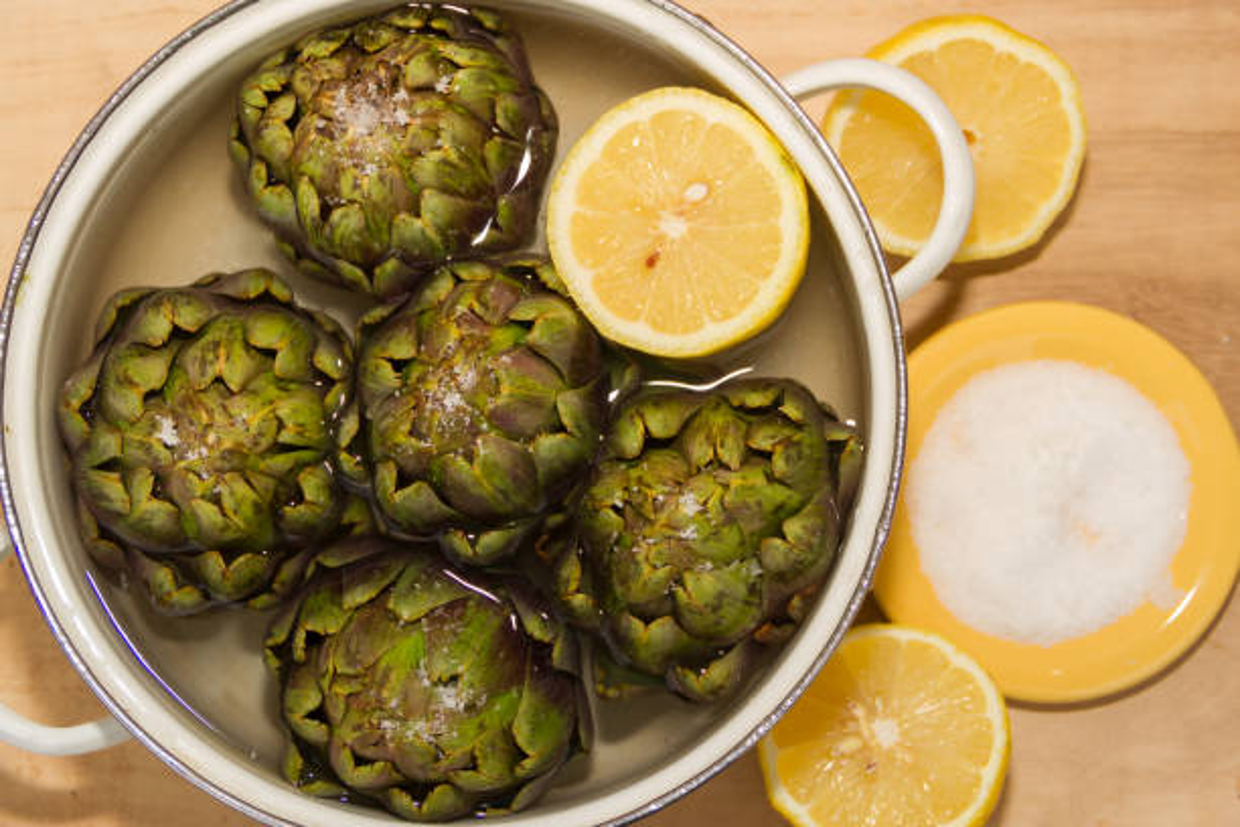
What's the depth to the lemon slice seen at (x=679, y=223)? Use a full sentence. Answer: The z-distance from the camera to the lemon slice seen at (x=679, y=223) is 50.2 cm.
Would a ruler show the pot handle seen at (x=945, y=142) as wider than 3 cm? Yes or no? Answer: Yes
check: width of the green artichoke seen at (x=209, y=436) < 10 cm? Yes or no? Answer: Yes
Need depth of the pot handle seen at (x=945, y=142) from the camera. Use a full sentence. Answer: In this image, the depth of the pot handle seen at (x=945, y=142) is roughly 49.4 cm.
Report the depth value at the green artichoke seen at (x=209, y=436). Use a full sentence. Answer: The green artichoke seen at (x=209, y=436) sits 48.0 cm from the camera.
the lemon slice seen at (x=679, y=223), width
Use a full sentence. Answer: From the image, the width of the lemon slice seen at (x=679, y=223) is estimated at 6.6 cm.
